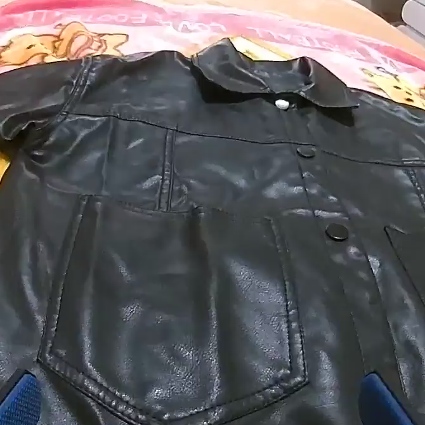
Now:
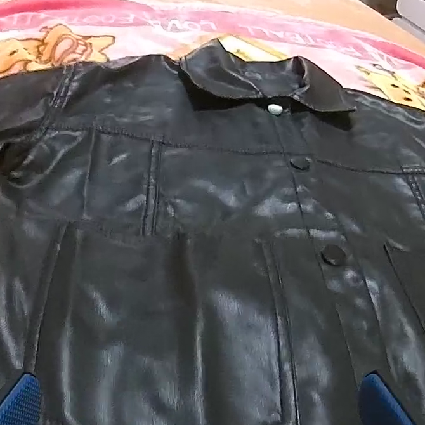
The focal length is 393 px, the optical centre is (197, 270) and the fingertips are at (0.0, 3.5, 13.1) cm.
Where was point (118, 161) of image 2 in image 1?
[135, 145]
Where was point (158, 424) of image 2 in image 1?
[175, 373]
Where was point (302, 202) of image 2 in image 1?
[308, 186]
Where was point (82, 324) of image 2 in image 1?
[103, 283]
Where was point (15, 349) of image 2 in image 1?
[38, 304]
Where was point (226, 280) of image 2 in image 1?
[238, 249]
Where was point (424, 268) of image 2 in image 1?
[423, 250]
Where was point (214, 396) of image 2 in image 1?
[227, 350]
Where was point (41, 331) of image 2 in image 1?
[64, 289]
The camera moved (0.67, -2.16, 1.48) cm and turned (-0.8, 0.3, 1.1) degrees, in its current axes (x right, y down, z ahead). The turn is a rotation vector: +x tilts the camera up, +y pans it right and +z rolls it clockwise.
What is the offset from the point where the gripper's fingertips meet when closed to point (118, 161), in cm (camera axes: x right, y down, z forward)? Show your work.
Same point in image 1: (135, 145)
Lens distortion: too large to triangulate
Estimated depth ~ 28.6 cm
Right of the camera ~ -6.0 cm
Down from the camera ~ -8.3 cm
Offset = (right, down, depth) - fingertips = (-6.0, -8.3, 28.6) - (0.0, 3.5, 13.1) = (-6.0, -11.8, 15.5) cm
Between the fingers? no
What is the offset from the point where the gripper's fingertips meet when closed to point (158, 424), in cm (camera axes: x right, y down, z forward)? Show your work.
Same point in image 1: (175, 373)
Lens distortion: too large to triangulate
Estimated depth ~ 16.0 cm
Right of the camera ~ -1.7 cm
Down from the camera ~ 6.6 cm
Offset = (right, down, depth) - fingertips = (-1.7, 6.6, 16.0) - (0.0, 3.5, 13.1) = (-1.7, 3.1, 2.9) cm
Between the fingers? no
